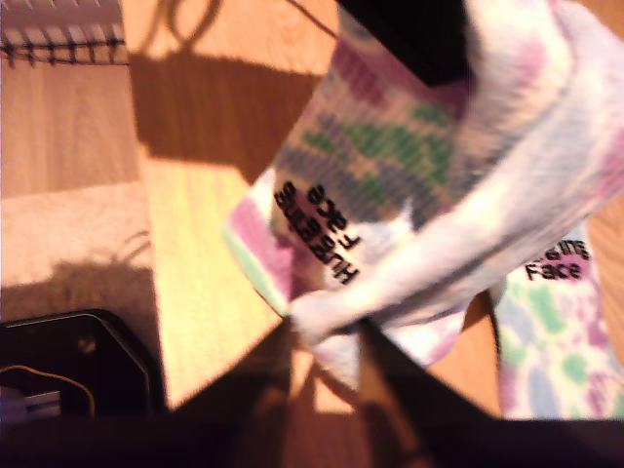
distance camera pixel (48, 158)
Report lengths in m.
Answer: 0.925
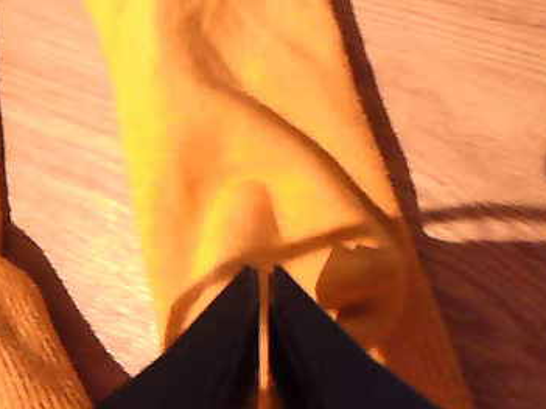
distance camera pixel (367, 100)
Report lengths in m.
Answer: 0.193
